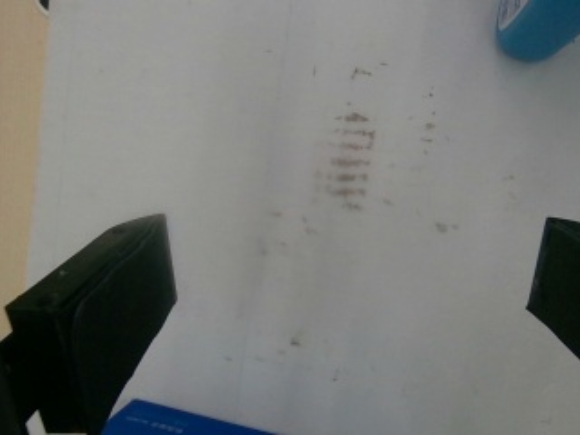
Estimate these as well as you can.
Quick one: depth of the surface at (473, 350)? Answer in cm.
The camera is 28.6 centimetres from the surface at (473, 350).

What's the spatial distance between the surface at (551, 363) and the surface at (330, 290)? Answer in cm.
Roughly 17.0 centimetres.

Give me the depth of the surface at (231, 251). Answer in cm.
31.8 centimetres, roughly.

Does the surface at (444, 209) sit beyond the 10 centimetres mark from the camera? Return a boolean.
true

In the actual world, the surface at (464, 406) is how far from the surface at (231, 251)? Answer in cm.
Best guess: 21.6 centimetres.

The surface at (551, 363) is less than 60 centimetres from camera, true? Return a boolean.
true

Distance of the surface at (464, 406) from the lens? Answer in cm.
28.9 centimetres from the camera.

